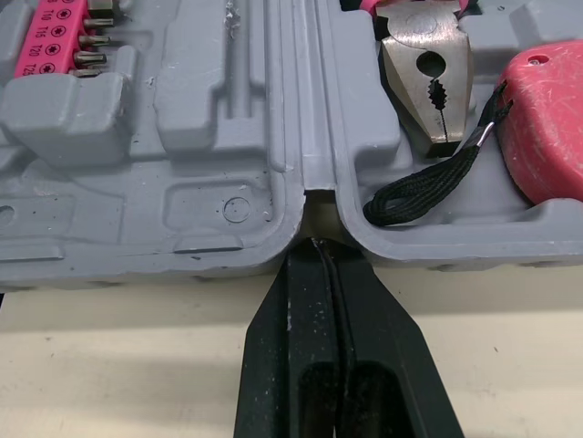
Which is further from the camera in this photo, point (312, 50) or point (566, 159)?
point (312, 50)

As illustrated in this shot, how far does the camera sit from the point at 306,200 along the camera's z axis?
90mm

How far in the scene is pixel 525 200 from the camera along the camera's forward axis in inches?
3.85

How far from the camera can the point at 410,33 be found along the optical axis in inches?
4.36

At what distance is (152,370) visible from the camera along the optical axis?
0.092 metres

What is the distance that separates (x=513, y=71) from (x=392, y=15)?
0.042 metres

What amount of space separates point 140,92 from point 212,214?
0.049 meters

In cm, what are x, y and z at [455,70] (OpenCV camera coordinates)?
(4.8, -4.5, 10.5)

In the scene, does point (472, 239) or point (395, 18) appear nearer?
point (472, 239)

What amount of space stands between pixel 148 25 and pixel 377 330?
12.7cm

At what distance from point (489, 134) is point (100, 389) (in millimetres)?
130

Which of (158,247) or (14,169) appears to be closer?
(158,247)

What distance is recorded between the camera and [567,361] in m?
0.090

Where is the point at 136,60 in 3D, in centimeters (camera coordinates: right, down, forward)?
(-5.2, -5.3, 11.7)

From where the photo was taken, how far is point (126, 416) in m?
0.089

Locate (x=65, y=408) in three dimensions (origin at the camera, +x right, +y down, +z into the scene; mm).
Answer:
(-59, 48, 90)

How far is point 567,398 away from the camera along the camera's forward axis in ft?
0.286

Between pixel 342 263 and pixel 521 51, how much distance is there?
3.21 inches

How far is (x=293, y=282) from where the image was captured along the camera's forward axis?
7.1 centimetres

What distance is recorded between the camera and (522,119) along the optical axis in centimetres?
9.3

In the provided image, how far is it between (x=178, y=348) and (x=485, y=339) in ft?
0.264
